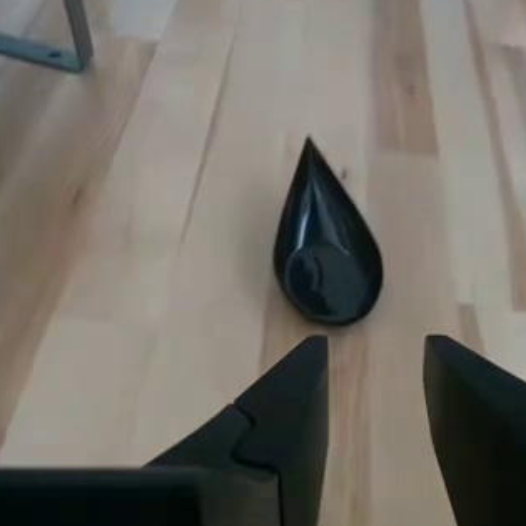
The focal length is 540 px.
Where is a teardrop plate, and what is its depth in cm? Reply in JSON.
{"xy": [328, 264], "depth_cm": 24.9}
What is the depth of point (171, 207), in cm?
26.6
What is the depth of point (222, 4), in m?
0.379
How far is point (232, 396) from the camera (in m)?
0.216
